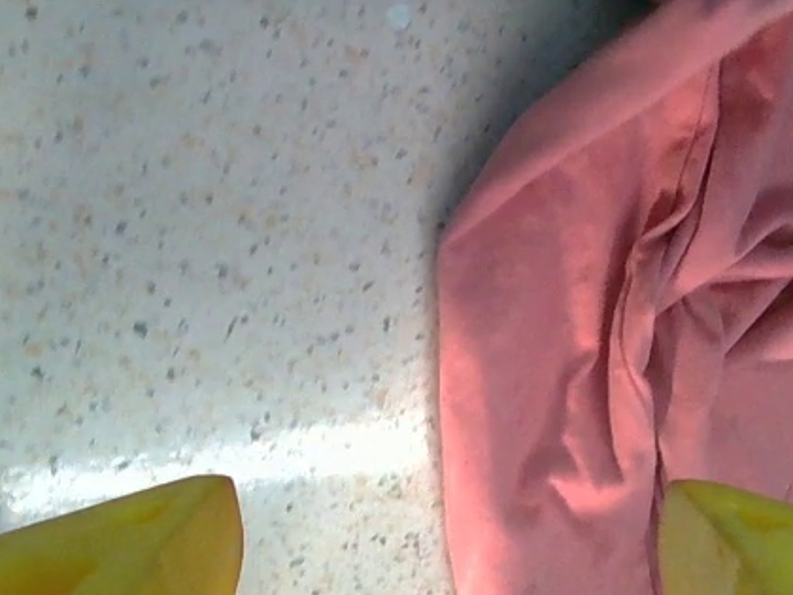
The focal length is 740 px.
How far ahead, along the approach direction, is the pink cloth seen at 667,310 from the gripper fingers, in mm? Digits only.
157
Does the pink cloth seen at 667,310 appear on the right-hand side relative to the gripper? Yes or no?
Yes
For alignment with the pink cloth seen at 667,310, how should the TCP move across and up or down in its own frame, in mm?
right: 78, then down: 66
